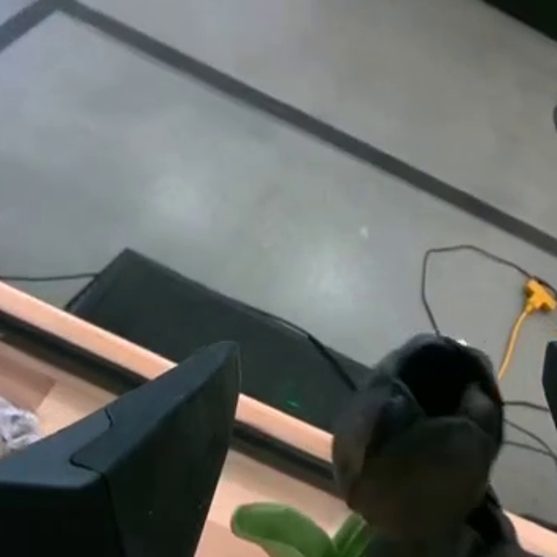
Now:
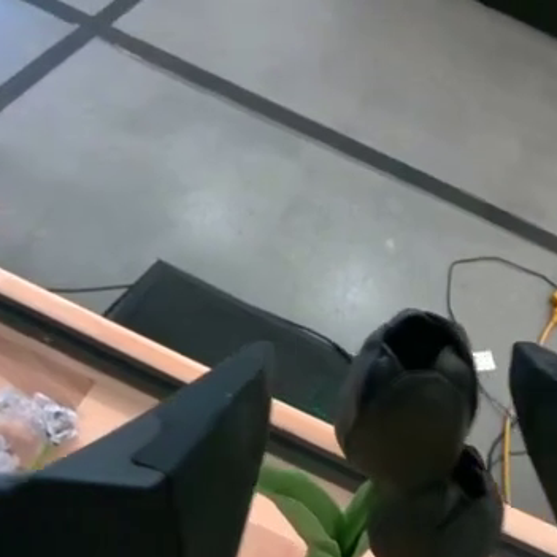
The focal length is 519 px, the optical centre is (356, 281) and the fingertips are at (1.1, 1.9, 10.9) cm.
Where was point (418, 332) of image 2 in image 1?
[437, 365]
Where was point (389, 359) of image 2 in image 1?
[405, 399]
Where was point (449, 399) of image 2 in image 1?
[477, 446]
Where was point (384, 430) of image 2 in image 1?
[398, 481]
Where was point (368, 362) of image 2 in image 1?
[380, 402]
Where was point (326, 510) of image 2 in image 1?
[314, 544]
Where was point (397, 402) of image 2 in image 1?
[415, 450]
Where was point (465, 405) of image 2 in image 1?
[492, 447]
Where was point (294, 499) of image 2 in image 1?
[283, 542]
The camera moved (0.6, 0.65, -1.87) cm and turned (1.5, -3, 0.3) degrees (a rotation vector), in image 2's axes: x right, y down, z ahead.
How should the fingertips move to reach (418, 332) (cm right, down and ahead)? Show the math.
Same point in image 1: (437, 365)
Lens distortion: small
Without the rotation = (437, 365) rotated by (-1.5, 3, -0.3) degrees = (466, 379)
Parallax in x = 466 - 418 = 48 px
Pixels from centre = 466 - 356 = 110 px
Depth = (focal length · move right - pixels from centre · move ahead) / parallax = (519 · 0.6 - 110 · (-1.87)) / 48 = (311.4 - (-205.7)) / 48 = 517.1 / 48 = 10.8 cm
Right of the camera = (x - centre x) · depth / focal length = (418 - 356) · 10.8 / 519 = 1.3 cm
Down from the camera = (y - centre y) · depth / focal length = (332 - 281) · 10.8 / 519 = 1.1 cm
Offset = (right, down, depth) - fingertips = (1.3, 1.1, 10.8) - (1.1, 1.9, 10.9) = (0.2, -0.8, -0.1) cm
Between the fingers? yes
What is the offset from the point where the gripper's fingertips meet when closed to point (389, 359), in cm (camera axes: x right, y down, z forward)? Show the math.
Same point in image 1: (405, 399)
Lens distortion: small
Without the rotation = (405, 399) rotated by (-1.5, 3, -0.3) degrees = (434, 414)
Parallax in y = 414 - 359 = 55 px
Pixels from centre = 414 - 281 = 133 px
Depth = (focal length · move down - pixels from centre · move ahead) / parallax = (519 · 0.65 - 133 · (-1.87)) / 55 = (337.35 - (-248.71)) / 55 = 586.06 / 55 = 10.7 cm
Right of the camera = (x - centre x) · depth / focal length = (389 - 356) · 10.7 / 519 = 0.7 cm
Down from the camera = (y - centre y) · depth / focal length = (359 - 281) · 10.7 / 519 = 1.6 cm
Offset = (right, down, depth) - fingertips = (0.7, 1.6, 10.7) - (1.1, 1.9, 10.9) = (-0.4, -0.3, -0.2) cm
Between the fingers? yes
